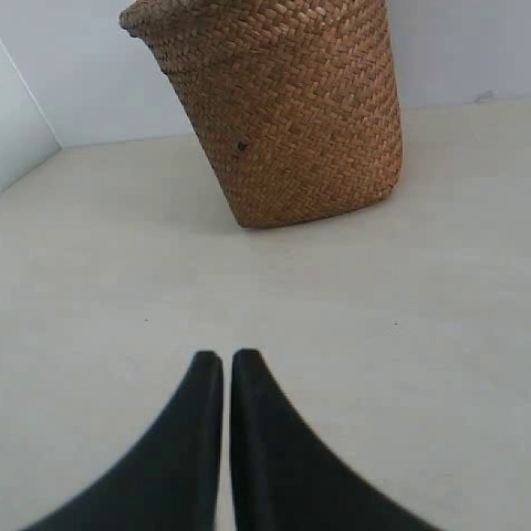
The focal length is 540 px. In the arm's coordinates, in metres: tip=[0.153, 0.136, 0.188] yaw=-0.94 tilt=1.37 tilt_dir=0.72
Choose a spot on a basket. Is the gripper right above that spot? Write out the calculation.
Basket: pixel (284, 85)
Where the gripper would land: below the picture
Gap right in the picture ≈ 0.028 m
Gap up in the picture ≈ 0.374 m
Picture right, in the arm's axes = (cos(yaw), sin(yaw)) = (cos(-0.94), sin(-0.94)) = (0.590, -0.808)
Picture up, in the arm's axes = (-sin(yaw), cos(yaw)) = (0.808, 0.590)
Move = gap right × picture right + gap up × picture up = 0.028 × (0.590, -0.808) + 0.374 × (0.808, 0.590) = (0.319, 0.198) m
Target = tip + move = (0.153, 0.136) + (0.319, 0.198) = (0.472, 0.334) m
Length of the move = √(0.319² + 0.198²) = 0.375 m
Lined up (within 0.02 m)? 0.375 ≥ 0.02, so no
